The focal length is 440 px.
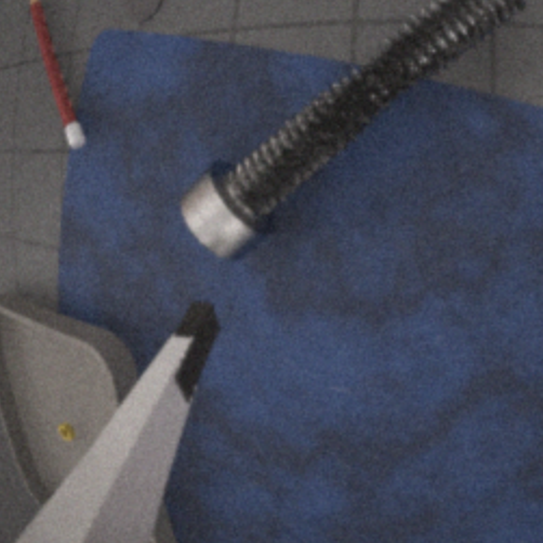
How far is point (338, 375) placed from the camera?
16.4 cm

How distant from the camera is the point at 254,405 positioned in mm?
183

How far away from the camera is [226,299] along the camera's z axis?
0.575ft

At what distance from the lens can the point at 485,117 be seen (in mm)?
122

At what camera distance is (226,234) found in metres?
0.136

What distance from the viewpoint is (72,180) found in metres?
0.199

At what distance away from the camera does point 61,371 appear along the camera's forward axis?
22.9cm

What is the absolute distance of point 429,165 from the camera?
0.133 meters
